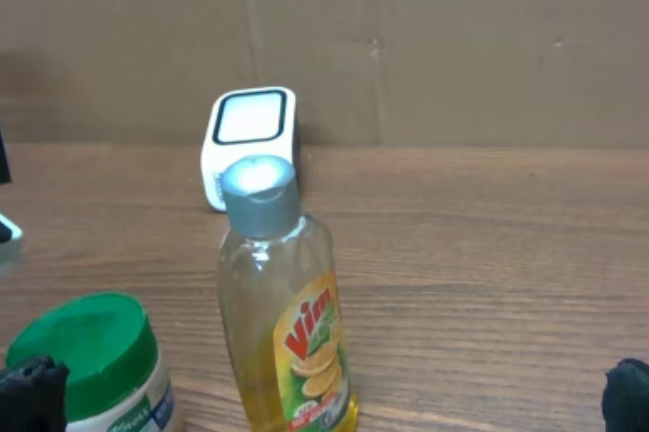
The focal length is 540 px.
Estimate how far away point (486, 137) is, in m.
0.609
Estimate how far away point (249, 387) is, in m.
0.249
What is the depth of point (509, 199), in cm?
50.3
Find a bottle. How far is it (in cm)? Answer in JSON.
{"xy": [287, 344], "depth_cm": 23.2}
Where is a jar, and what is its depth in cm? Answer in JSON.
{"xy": [94, 336], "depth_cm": 25.4}
